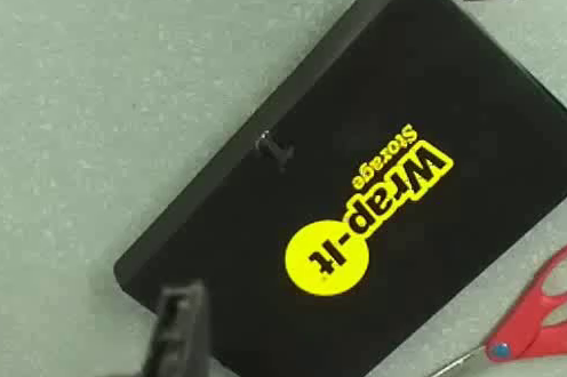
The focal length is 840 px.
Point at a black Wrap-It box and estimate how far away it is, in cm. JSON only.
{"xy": [409, 152], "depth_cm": 48.7}
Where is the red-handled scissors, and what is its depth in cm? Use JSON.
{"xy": [520, 341], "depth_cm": 53.7}
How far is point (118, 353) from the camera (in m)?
0.60
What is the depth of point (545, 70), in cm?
49.8
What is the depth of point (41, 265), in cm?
59.7
